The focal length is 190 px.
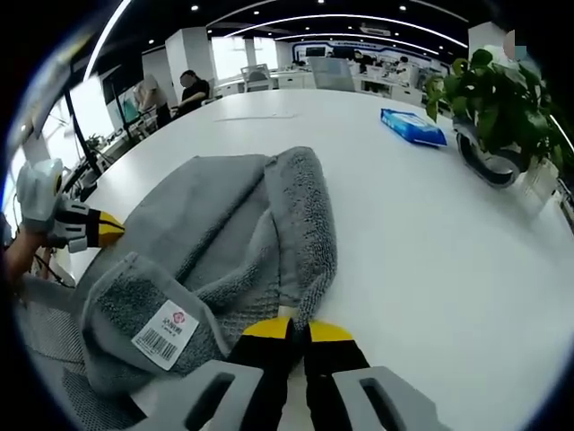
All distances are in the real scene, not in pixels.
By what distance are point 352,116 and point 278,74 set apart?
2.276 m

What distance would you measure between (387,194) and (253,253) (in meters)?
0.165

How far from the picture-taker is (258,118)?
0.440 m

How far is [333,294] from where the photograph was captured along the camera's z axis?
131mm

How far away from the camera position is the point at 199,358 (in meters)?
0.084

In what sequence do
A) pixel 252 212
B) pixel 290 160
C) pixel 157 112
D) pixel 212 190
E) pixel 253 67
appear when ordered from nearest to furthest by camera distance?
pixel 290 160 < pixel 252 212 < pixel 212 190 < pixel 157 112 < pixel 253 67

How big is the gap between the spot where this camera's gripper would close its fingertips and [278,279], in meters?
0.030

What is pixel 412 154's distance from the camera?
27.0 cm

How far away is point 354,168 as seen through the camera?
0.240 metres

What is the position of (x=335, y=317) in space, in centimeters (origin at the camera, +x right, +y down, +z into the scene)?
(2.9, 6.2, 11.9)

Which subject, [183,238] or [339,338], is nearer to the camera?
[339,338]

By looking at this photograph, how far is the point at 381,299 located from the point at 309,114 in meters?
0.471

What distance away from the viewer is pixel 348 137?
0.314 m

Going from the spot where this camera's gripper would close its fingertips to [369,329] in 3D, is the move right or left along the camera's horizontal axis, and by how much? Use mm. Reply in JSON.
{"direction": "right", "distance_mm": 41}

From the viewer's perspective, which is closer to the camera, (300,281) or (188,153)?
(300,281)

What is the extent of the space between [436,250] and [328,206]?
118 mm

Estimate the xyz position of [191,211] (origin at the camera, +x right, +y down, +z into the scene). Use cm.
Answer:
(-11.3, -1.9, 18.8)

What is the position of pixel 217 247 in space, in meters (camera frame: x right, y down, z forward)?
(-0.067, 0.017, 0.155)

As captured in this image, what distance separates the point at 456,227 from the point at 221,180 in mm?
289

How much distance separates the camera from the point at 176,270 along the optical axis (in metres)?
0.136

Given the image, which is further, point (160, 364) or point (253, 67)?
point (253, 67)

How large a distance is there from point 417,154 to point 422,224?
186 millimetres

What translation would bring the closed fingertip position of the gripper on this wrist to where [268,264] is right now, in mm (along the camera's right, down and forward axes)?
(-29, -30, 1)

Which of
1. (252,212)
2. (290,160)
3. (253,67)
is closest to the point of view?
(290,160)

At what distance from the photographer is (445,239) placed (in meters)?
0.152

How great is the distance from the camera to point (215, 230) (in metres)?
0.167

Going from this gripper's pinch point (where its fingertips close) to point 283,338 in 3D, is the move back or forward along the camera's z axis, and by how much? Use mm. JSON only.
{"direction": "back", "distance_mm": 50}
